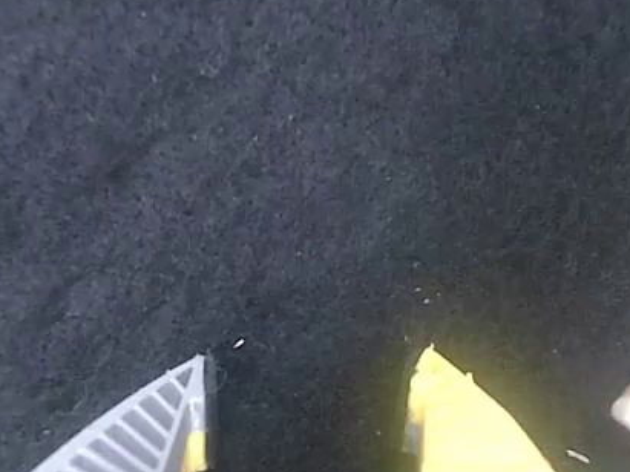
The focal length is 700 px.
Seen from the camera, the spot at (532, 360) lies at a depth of 13.1 centimeters.
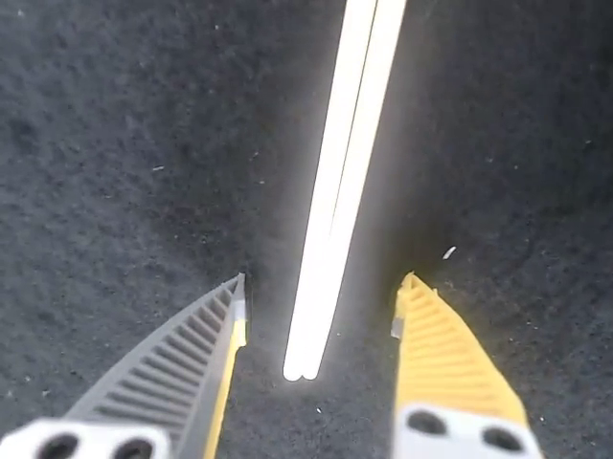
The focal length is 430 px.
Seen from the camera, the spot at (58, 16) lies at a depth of 10.0 centimeters.
